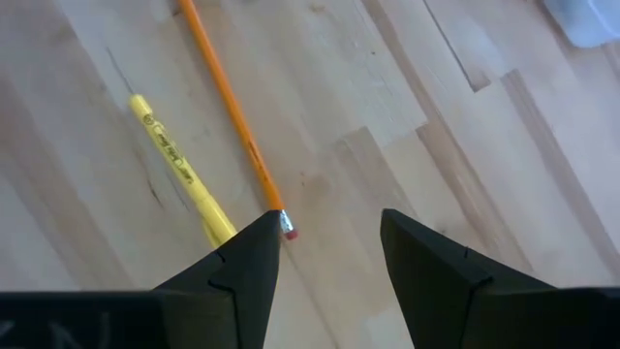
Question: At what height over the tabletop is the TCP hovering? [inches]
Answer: 3.9

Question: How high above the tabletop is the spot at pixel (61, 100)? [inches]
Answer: 0.0

